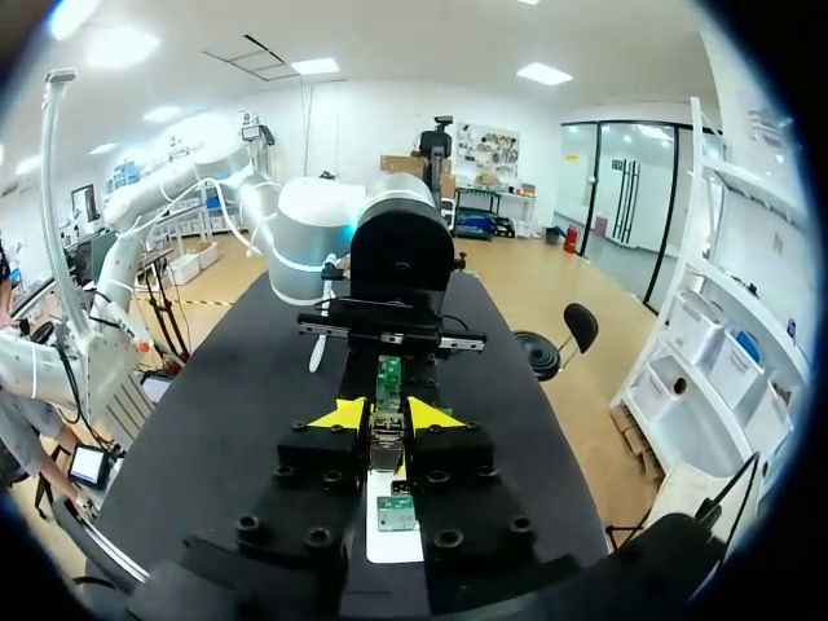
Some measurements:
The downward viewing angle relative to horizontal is 31°.
